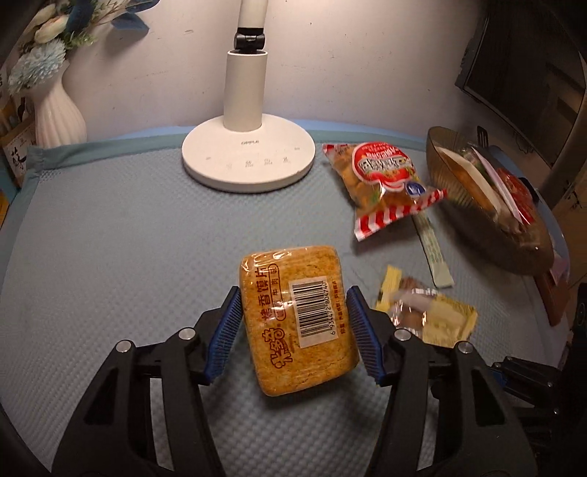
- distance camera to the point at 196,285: 15.1 cm
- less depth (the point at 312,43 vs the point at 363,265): the point at 363,265
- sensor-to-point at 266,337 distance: 9.3 cm
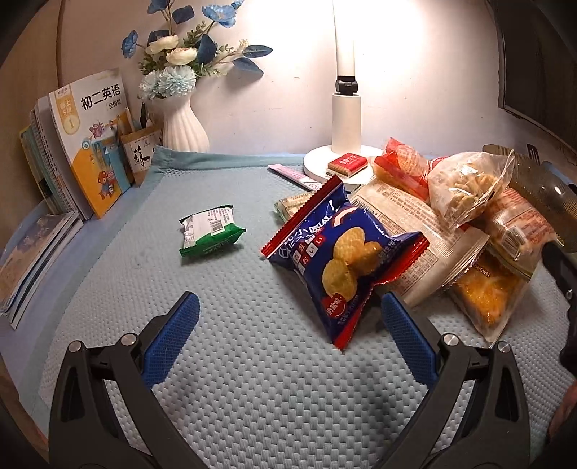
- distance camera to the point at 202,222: 22.0 cm
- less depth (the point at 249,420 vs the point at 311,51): the point at 249,420
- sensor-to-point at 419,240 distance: 12.0 cm
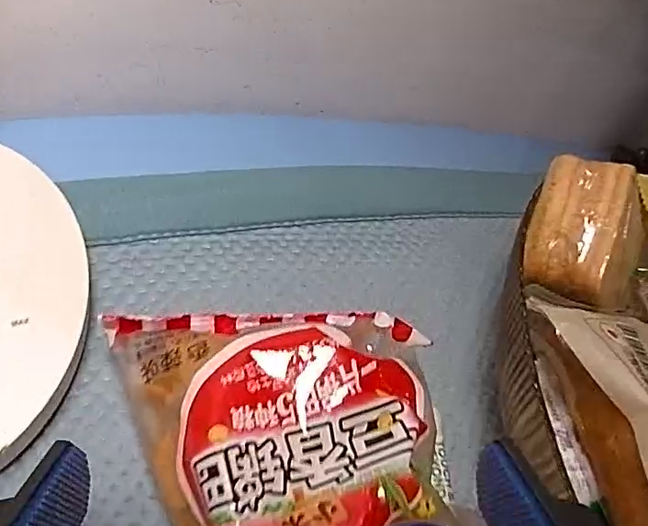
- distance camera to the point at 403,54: 30.5 cm
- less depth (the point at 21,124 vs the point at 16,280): the point at 16,280
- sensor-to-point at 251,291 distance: 21.9 cm
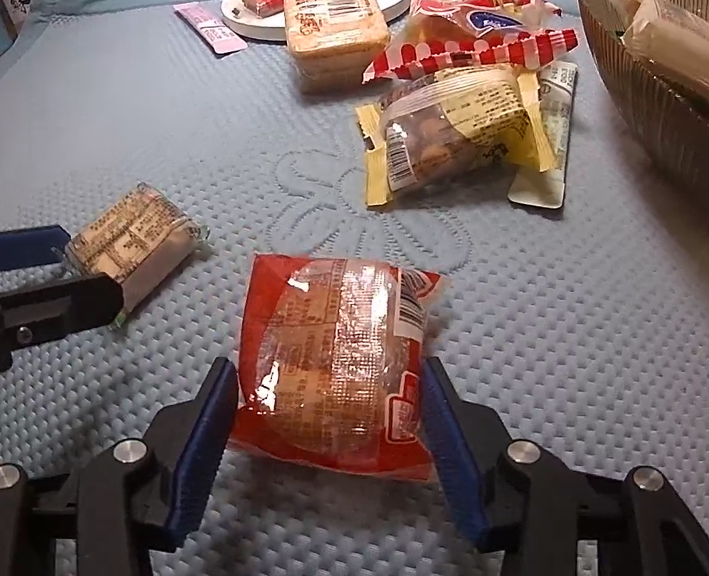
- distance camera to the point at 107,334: 15.9 cm
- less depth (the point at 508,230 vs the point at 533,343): the point at 533,343
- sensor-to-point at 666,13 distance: 12.3 cm
